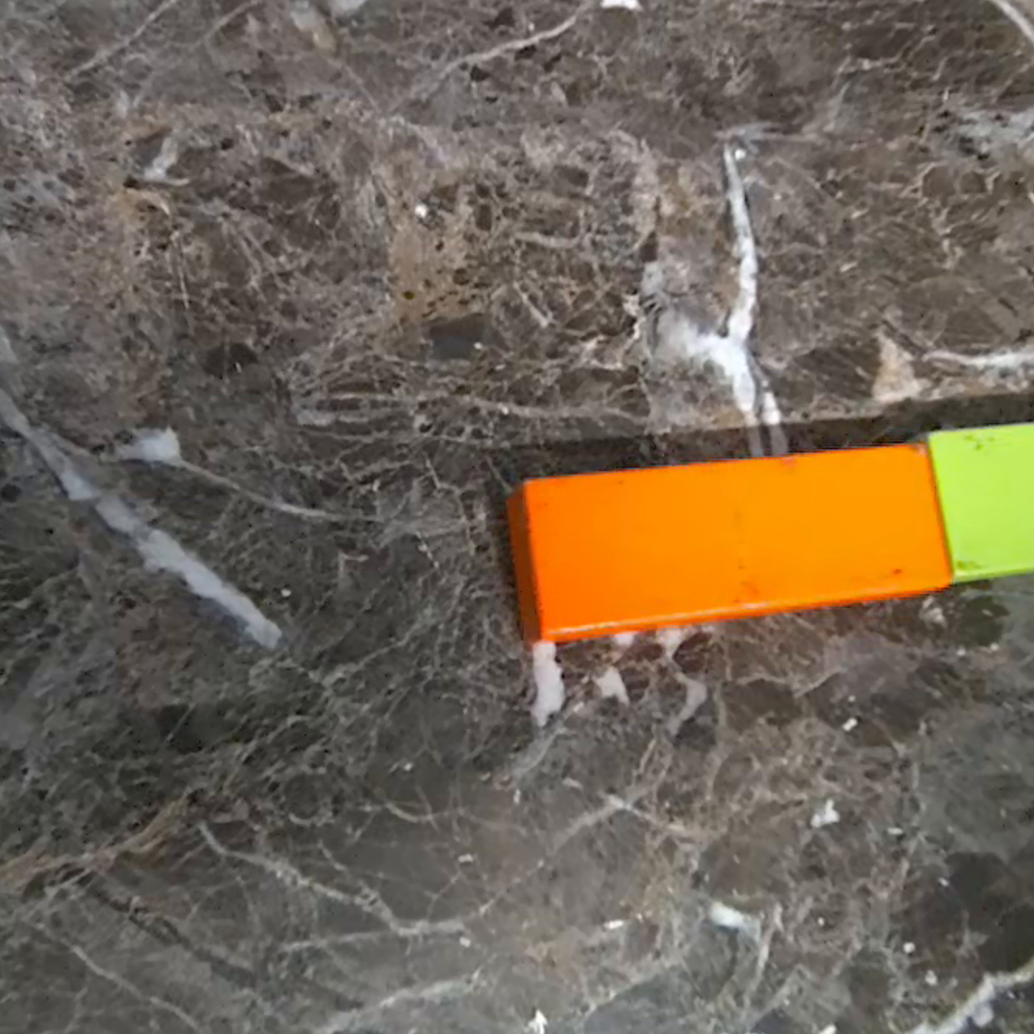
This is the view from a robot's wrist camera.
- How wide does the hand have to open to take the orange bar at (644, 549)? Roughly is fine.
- ~3cm
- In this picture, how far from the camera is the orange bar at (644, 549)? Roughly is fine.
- ~20cm
